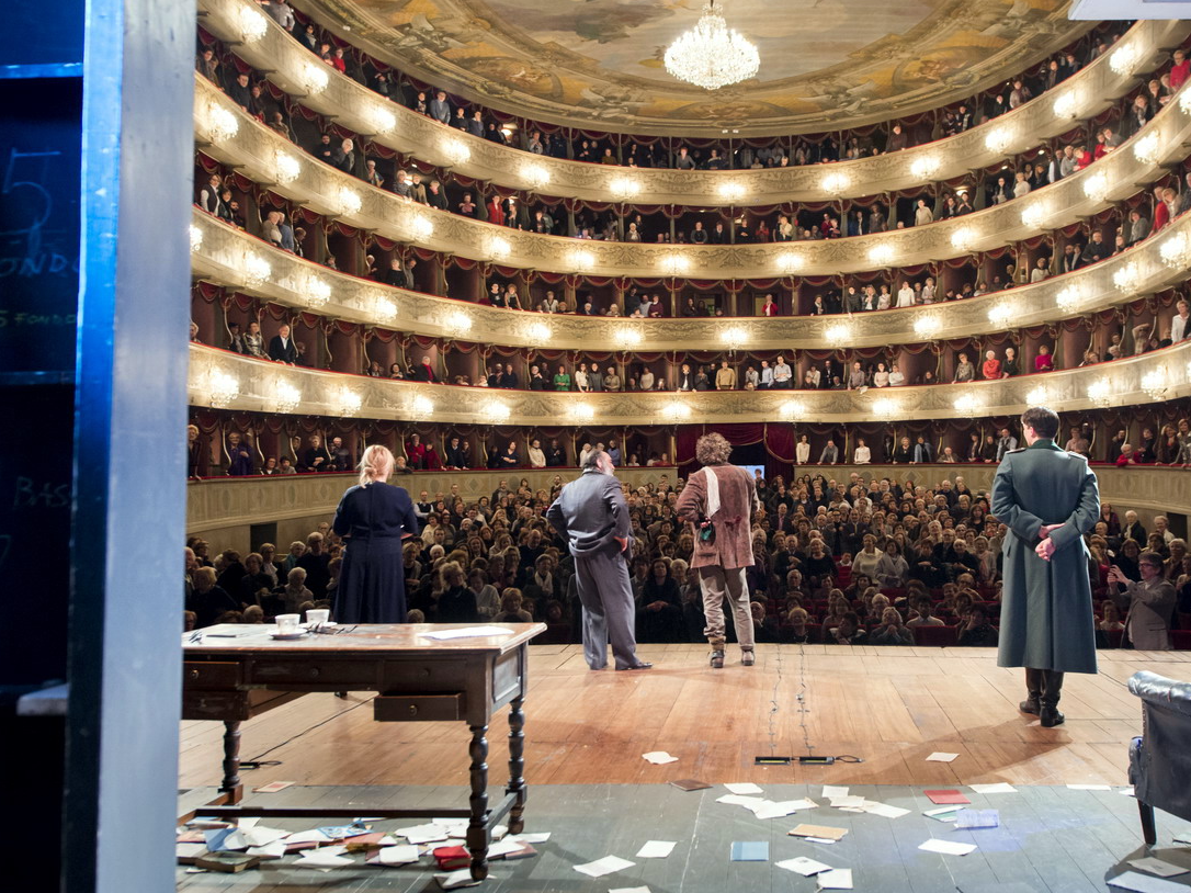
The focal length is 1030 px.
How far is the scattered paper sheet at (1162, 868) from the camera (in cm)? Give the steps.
Edge pixels: (1127, 862), (1189, 871)
True size ~ 23.5 cm
Apparent size = sqrt((1189 - 1127)**2 + (871 - 862)**2) = 63 px
Distance = focal length * true size / apparent size = 1030 * 23.5 / 63 = 384.2 cm
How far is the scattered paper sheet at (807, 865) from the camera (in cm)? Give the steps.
Edge pixels: (775, 862), (832, 866)
True size ~ 21.6 cm
Apparent size = sqrt((832 - 775)**2 + (866 - 862)**2) = 57 px
Distance = focal length * true size / apparent size = 1030 * 21.6 / 57 = 390.3 cm
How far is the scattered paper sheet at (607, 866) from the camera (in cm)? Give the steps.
Edge pixels: (573, 867), (634, 862)
True size ~ 23.4 cm
Apparent size = sqrt((634 - 573)**2 + (867 - 862)**2) = 61 px
Distance = focal length * true size / apparent size = 1030 * 23.4 / 61 = 395.1 cm
